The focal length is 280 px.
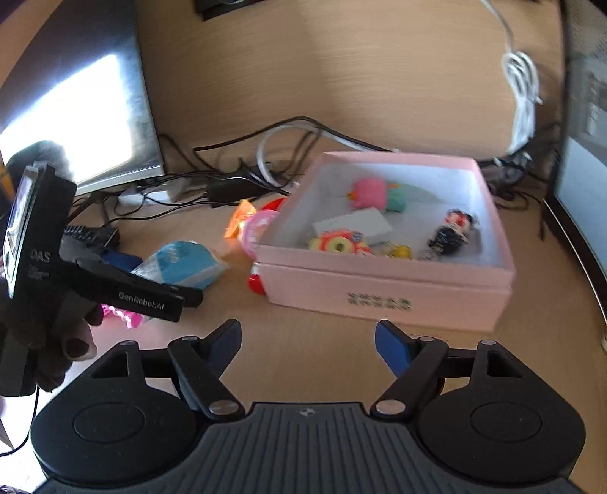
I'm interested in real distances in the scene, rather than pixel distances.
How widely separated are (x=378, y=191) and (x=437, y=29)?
0.798 feet

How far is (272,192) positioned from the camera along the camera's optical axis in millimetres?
431

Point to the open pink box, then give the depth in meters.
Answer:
[379, 296], 0.205 meters

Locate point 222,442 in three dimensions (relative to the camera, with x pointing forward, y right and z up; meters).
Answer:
(0.045, -0.017, -0.036)

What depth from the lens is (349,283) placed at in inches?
8.13

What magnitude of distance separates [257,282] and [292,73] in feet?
1.00

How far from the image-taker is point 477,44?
241 millimetres

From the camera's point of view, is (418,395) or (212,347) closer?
(418,395)

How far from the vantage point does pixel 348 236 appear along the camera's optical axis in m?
0.26

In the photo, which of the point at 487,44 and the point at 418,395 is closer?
the point at 418,395

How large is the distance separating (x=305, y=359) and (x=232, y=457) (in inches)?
6.93

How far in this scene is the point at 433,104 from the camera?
0.32 metres

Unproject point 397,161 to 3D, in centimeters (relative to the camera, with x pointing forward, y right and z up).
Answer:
(32.1, 10.8, 11.6)

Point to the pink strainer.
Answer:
(121,315)

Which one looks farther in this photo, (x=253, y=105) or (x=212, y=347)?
(x=253, y=105)

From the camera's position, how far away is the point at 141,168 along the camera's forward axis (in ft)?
1.17

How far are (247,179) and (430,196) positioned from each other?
260 mm

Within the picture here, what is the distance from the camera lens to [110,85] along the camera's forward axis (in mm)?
286

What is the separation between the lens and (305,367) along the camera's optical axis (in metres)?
0.21
